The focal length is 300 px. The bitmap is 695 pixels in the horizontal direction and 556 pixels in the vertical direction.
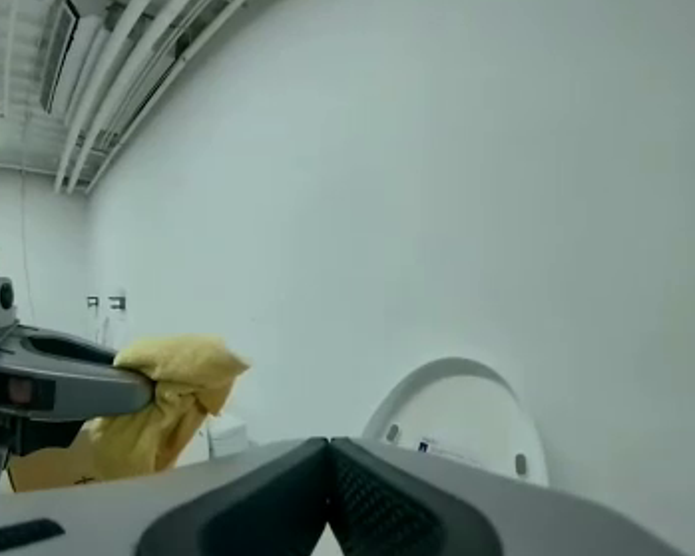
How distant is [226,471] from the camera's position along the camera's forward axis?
74 mm

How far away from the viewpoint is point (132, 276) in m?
1.768

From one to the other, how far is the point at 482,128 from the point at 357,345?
57.6 centimetres

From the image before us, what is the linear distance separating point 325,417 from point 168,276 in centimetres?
114.4

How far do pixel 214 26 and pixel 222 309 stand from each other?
1.430m

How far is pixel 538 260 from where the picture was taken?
523 millimetres

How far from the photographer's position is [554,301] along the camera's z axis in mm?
501

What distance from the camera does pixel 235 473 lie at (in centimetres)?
7.3

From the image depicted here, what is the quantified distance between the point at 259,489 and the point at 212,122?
1564mm

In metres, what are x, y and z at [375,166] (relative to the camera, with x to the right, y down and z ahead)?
(0.072, -0.282, 0.743)

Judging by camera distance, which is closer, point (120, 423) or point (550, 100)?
point (120, 423)

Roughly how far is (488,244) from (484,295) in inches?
4.05

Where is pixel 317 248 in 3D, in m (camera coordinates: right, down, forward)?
(-0.083, -0.084, 0.837)

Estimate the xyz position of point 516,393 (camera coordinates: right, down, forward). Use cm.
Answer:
(29.6, 19.6, 47.1)

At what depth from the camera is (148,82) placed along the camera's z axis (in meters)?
1.649

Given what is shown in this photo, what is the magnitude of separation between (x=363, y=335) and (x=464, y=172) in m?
0.439

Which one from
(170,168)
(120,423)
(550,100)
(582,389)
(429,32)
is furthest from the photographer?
(170,168)

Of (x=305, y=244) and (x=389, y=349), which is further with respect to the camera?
(x=305, y=244)

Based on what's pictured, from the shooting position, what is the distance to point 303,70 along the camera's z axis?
0.930m

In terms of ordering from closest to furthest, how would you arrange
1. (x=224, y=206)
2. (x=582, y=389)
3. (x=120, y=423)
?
(x=120, y=423)
(x=582, y=389)
(x=224, y=206)

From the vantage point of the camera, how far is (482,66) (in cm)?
59.2

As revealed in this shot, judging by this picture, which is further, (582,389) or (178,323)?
(178,323)

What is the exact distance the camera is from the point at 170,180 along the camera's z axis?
1.487 m
